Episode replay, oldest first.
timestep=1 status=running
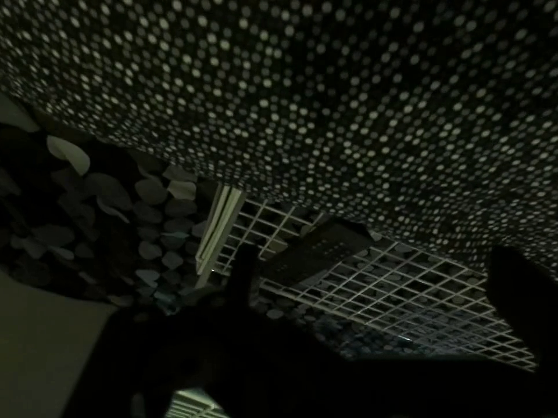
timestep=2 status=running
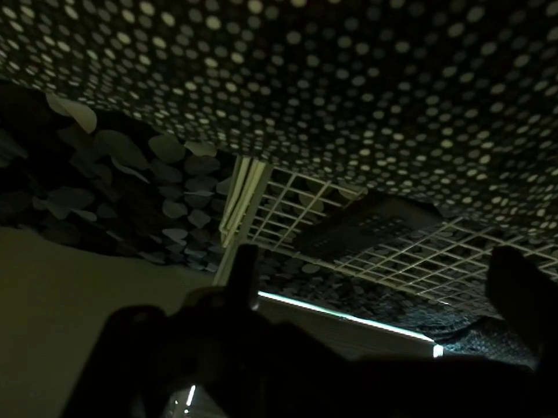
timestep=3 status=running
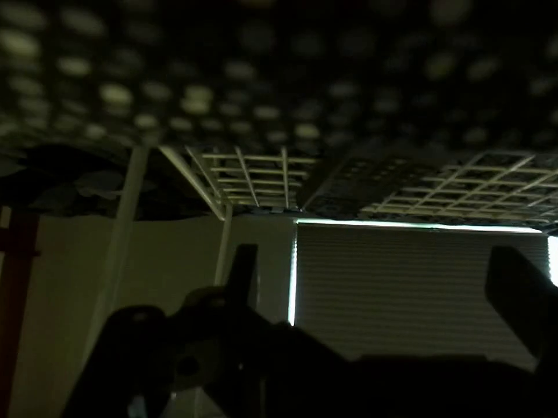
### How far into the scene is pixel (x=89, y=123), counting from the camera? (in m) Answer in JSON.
{"estimate_m": 0.077}

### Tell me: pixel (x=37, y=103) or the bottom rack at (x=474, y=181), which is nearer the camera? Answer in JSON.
{"estimate": "pixel (x=37, y=103)"}

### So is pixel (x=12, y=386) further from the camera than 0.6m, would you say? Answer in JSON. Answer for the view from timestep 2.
{"estimate": true}

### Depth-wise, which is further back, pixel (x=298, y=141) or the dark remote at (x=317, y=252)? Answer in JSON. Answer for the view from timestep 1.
{"estimate": "dark remote at (x=317, y=252)"}

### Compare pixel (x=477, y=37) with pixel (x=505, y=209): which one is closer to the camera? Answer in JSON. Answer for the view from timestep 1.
{"estimate": "pixel (x=477, y=37)"}

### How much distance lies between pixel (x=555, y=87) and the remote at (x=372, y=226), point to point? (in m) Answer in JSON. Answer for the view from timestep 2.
{"estimate_m": 0.189}

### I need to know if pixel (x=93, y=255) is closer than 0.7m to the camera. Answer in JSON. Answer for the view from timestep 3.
{"estimate": false}

